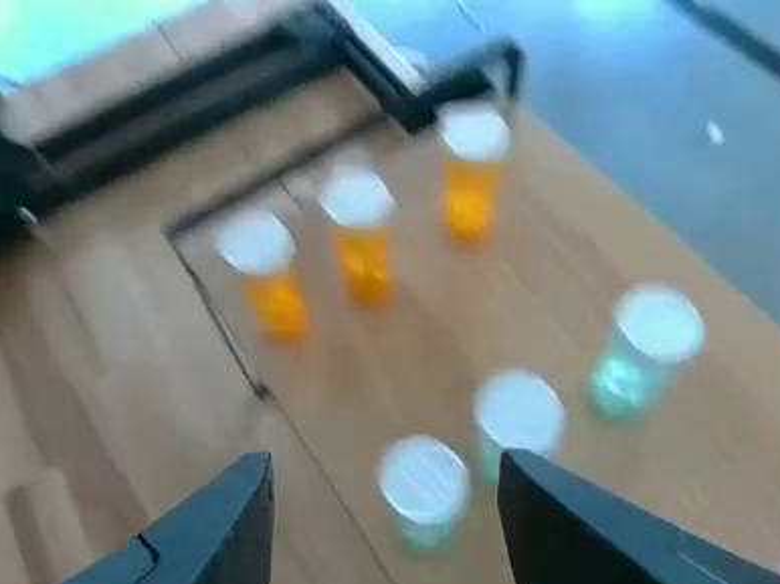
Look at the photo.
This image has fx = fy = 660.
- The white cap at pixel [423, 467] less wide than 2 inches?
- yes
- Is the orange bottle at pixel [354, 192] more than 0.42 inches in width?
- yes
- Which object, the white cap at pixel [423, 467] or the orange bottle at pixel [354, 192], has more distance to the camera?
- the orange bottle
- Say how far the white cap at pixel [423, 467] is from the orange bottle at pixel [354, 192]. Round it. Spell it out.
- four inches
